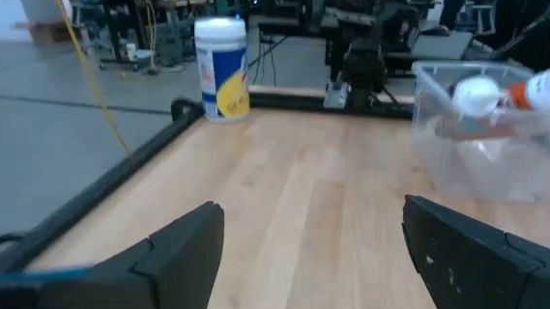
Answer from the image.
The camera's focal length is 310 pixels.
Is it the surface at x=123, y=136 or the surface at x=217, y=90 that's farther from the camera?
The surface at x=123, y=136.
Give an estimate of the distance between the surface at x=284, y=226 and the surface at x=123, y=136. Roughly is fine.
96 inches.
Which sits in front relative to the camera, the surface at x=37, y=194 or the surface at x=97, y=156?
The surface at x=37, y=194.
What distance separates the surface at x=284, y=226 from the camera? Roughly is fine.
16 inches.
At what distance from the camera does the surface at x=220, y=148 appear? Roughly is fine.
24 inches.
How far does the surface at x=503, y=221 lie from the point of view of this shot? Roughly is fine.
16 inches.
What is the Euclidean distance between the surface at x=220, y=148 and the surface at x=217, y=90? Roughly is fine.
6 inches.
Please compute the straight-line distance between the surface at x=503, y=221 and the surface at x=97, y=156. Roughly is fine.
94 inches.
